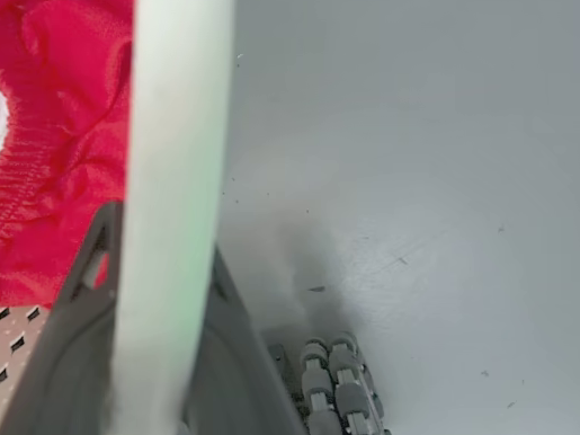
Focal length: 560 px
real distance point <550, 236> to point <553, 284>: 0.027 m
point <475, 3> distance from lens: 0.289 m
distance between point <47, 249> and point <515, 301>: 0.248 m
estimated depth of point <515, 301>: 0.329 m
